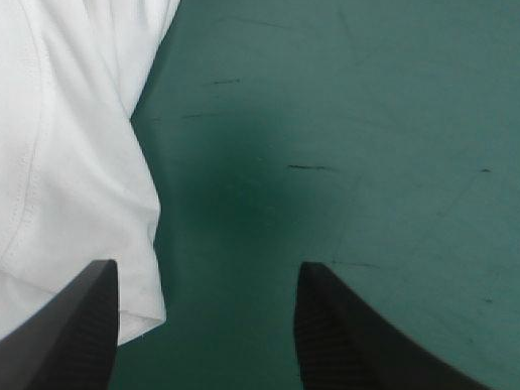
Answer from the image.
Do I correct left or right to get aligned with the stitched hem at (32, 149)?
Answer: left
How much up or down, in gripper terms, separates the jaws' aim from the stitched hem at (32, 149) in centimetres? Positive means down.
Answer: -0.6
How much reach is still needed along the approach axis to get level with the stitched hem at (32, 149) in centimetres?
Answer: 9.3
